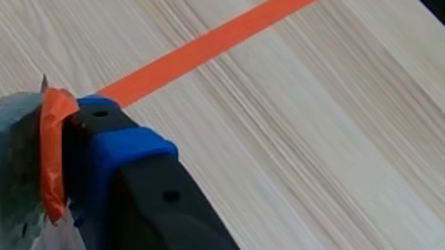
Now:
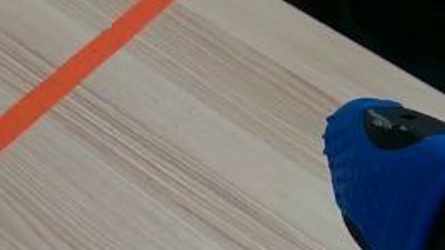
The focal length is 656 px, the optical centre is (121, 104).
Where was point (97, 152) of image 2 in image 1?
[227, 119]
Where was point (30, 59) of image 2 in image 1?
[188, 15]
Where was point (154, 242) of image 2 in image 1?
[257, 214]
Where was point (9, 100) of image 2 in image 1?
[161, 50]
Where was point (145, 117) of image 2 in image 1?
[277, 98]
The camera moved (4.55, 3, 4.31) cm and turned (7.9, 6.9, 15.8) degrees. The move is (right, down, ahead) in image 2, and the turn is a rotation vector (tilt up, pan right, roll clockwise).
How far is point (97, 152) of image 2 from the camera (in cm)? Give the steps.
Match in image 1: (227, 119)
Lens distortion: small
With the camera's turn undone = (227, 119) rotated by (-7.9, -6.9, -15.8) degrees = (161, 190)
Parallax in x = 161 - 97 = 64 px
Pixels from centre = 161 - 121 = 40 px
Depth = (focal length * move right - pixels from centre * move ahead) / parallax = (656 * 4.55 - 40 * 4.31) / 64 = (2984.8 - 172.4) / 64 = 2812.4 / 64 = 43.9 cm
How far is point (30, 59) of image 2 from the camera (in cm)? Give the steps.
Match in image 1: (188, 15)
Lens distortion: small
With the camera's turn undone = (188, 15) rotated by (-7.9, -6.9, -15.8) degrees = (95, 101)
Parallax in x = 95 - 30 = 65 px
Pixels from centre = 95 - 121 = -26 px
Depth = (focal length * move right - pixels from centre * move ahead) / parallax = (656 * 4.55 - (-26) * 4.31) / 65 = (2984.8 - (-112.06)) / 65 = 3096.86 / 65 = 47.6 cm
